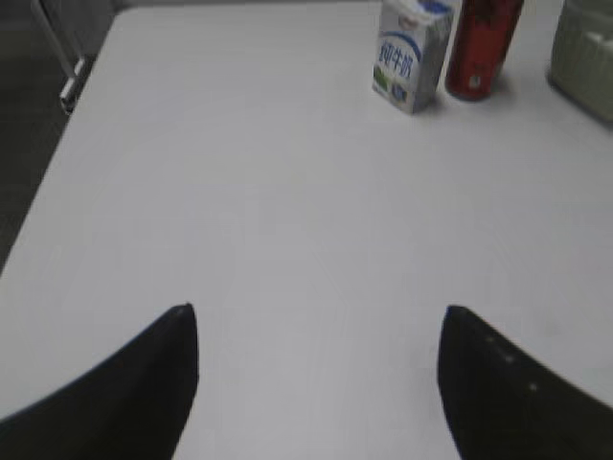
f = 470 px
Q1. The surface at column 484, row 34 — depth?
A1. 46.0 cm

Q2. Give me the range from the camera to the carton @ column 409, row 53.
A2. 46.4 cm

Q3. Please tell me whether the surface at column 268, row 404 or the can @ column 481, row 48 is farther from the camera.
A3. the can @ column 481, row 48

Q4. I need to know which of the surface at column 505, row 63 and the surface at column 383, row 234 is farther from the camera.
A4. the surface at column 505, row 63

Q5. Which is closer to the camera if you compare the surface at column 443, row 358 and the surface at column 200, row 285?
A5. the surface at column 443, row 358

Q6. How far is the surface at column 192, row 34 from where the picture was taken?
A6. 59.1 cm

